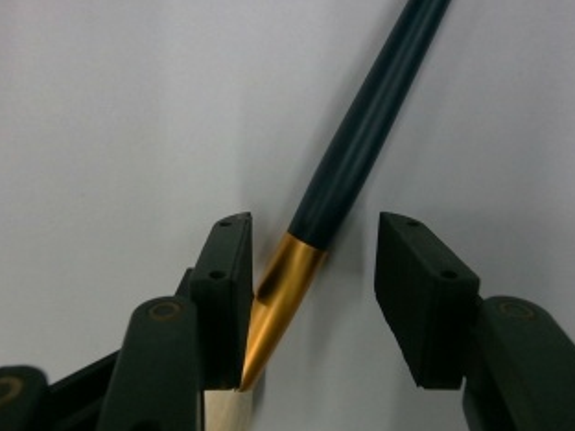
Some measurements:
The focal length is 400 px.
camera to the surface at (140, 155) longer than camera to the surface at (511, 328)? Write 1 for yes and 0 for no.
1

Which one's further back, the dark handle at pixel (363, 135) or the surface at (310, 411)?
surface at (310, 411)

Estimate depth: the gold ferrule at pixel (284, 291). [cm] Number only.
10.5

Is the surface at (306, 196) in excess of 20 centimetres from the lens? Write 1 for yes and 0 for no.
0

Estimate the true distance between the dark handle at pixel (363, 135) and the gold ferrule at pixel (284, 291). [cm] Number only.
4.5

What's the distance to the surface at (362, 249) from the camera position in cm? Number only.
11.5

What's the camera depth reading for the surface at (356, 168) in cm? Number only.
10.1

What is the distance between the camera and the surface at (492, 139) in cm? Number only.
10.8

